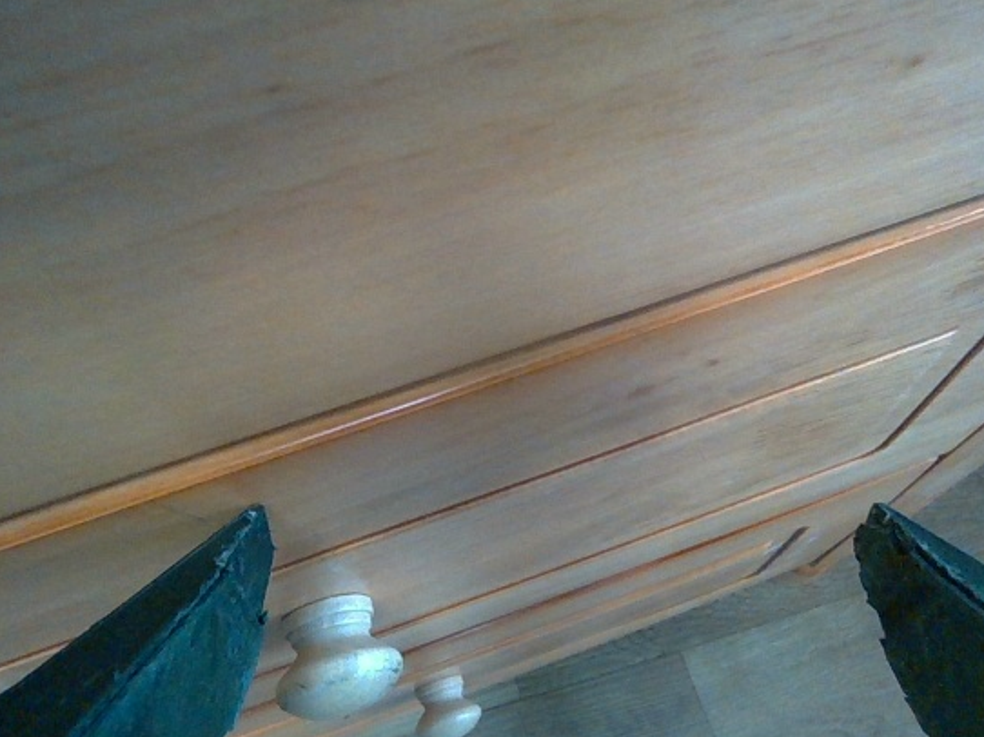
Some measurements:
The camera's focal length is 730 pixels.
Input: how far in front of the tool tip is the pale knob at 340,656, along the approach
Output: 0.7 cm
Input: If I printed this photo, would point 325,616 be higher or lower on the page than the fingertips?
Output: Lower
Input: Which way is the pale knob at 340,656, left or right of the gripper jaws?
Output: Left
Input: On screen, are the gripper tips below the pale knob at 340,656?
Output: No
